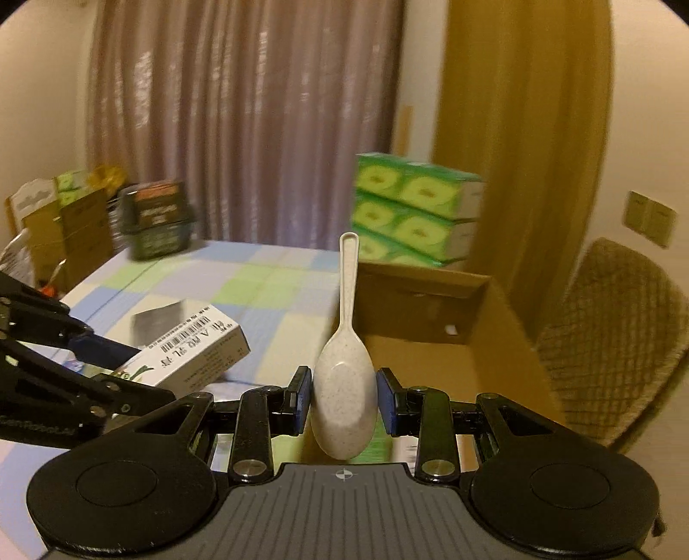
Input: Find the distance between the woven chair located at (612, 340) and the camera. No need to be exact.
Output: about 21 inches
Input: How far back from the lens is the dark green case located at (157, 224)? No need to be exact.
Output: about 25 inches
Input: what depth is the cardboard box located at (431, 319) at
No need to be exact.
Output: about 19 inches
